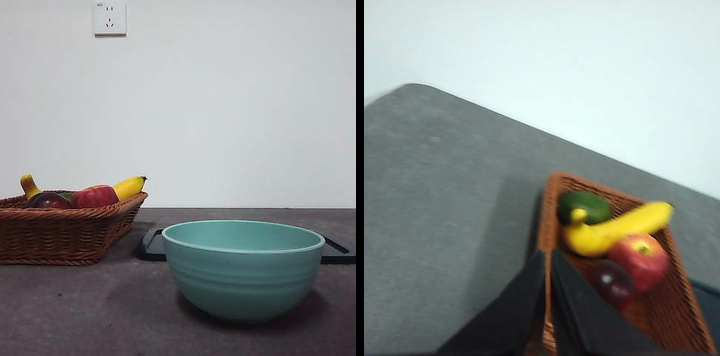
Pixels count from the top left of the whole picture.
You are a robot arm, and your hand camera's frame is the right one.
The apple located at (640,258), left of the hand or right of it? right
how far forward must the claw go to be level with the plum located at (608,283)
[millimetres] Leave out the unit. 186
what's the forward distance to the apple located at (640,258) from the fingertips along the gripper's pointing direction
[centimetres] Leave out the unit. 23.5
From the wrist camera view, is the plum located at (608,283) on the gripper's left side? no
